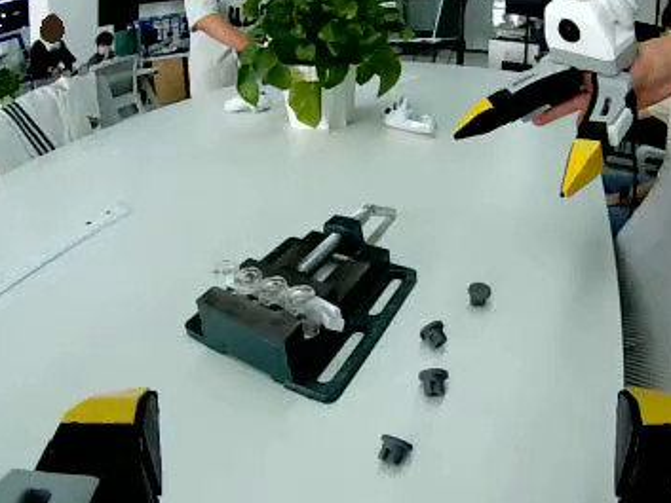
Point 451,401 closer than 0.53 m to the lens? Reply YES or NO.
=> YES
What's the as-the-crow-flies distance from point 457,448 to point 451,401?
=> Roughly 0.035 m
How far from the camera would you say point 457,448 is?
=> Roughly 0.203 m
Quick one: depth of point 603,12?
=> Roughly 0.225 m
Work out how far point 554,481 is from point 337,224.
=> Roughly 0.257 m
